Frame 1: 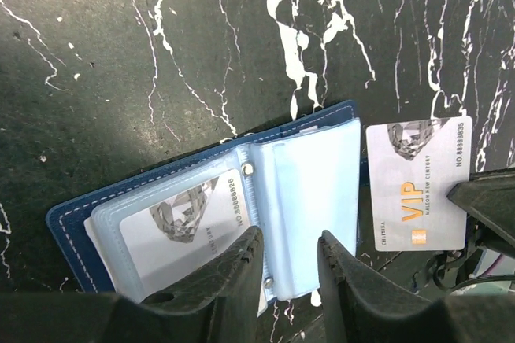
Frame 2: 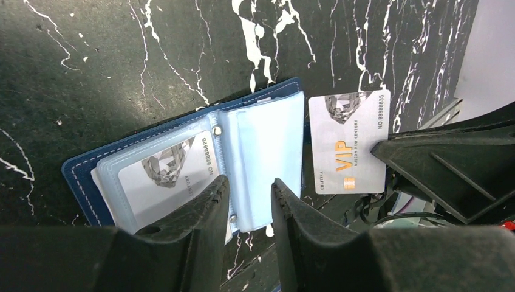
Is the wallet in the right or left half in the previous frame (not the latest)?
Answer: left
